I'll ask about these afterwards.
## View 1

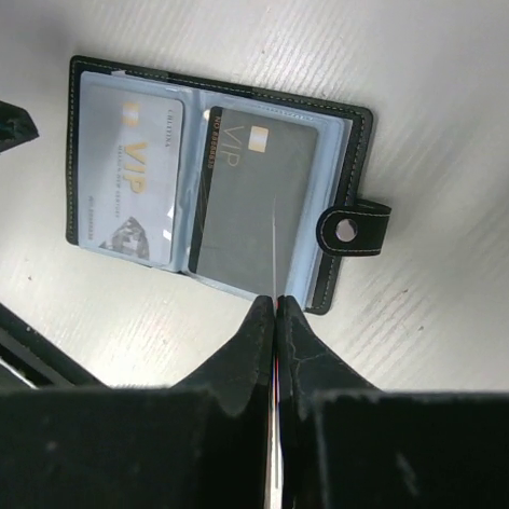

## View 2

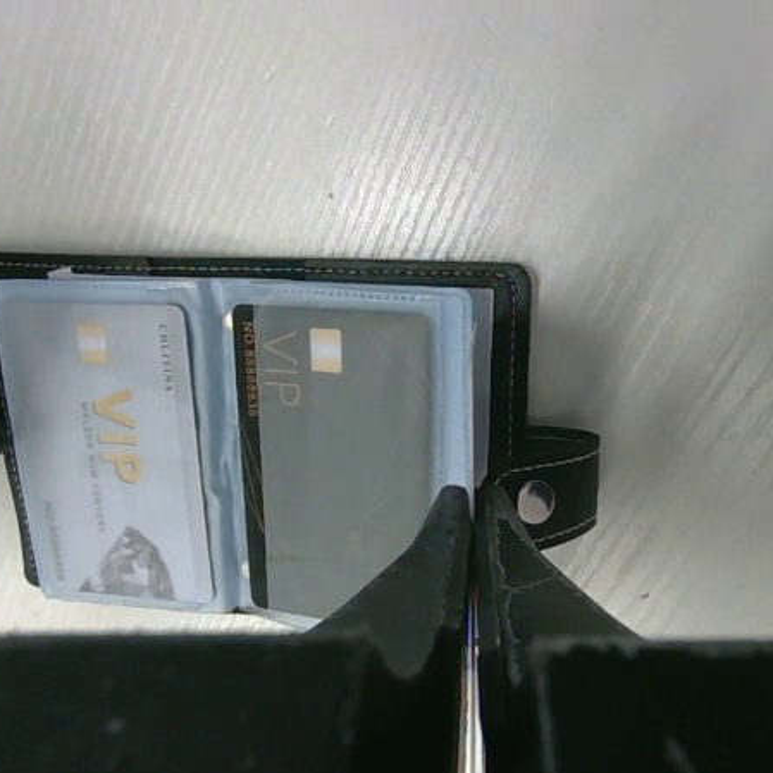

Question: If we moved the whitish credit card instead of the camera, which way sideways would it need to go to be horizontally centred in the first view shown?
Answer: Right

